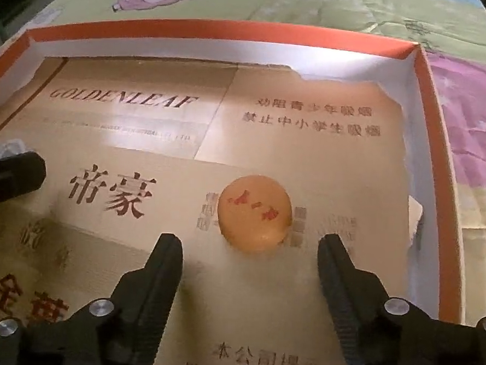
- Checking: how far is the shallow orange-rimmed cardboard tray from my camera right now?
Options: 40 centimetres | 82 centimetres | 9 centimetres | 19 centimetres
- 19 centimetres
- Any idea how wide the orange disc is? A rough figure will do.
- 3 centimetres
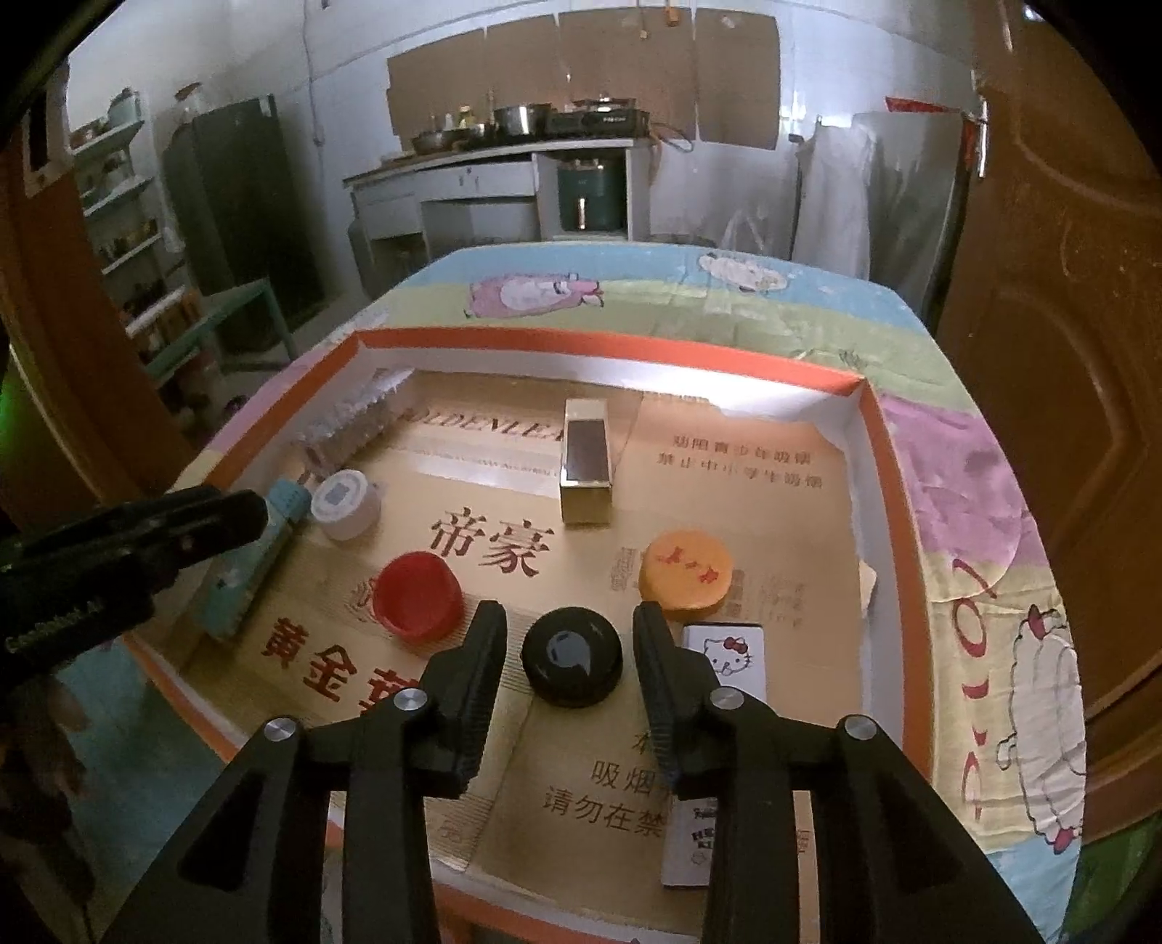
- Checking: how far is the black round cap from my camera right now?
Options: 12 centimetres | 9 centimetres
- 12 centimetres
- Any idea how wide the black round cap is? A rough figure will do.
- 3 centimetres
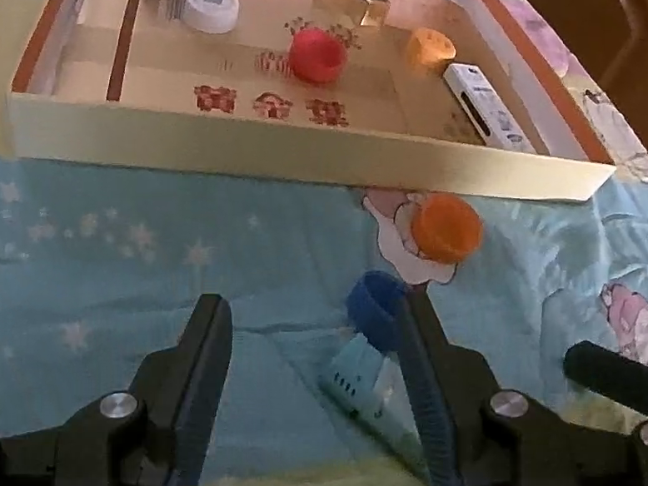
- Checking: how far is the orange cap at pixel [446, 225] from my camera right now?
Options: 11 centimetres | 21 centimetres
- 21 centimetres
- Any idea how wide the orange cap at pixel [446, 225] is? A rough figure will do.
- 3 centimetres
